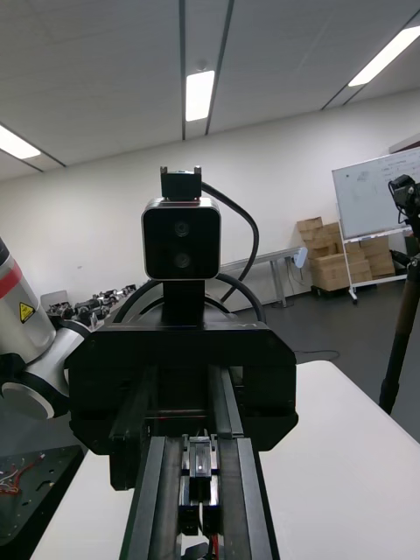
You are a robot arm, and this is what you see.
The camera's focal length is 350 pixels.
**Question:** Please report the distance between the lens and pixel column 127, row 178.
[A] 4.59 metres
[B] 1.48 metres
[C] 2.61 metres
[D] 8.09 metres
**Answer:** A

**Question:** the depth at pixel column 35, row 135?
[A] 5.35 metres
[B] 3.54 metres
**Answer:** B

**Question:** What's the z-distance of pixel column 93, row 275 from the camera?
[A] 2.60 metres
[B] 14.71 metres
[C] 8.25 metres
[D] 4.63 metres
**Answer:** D

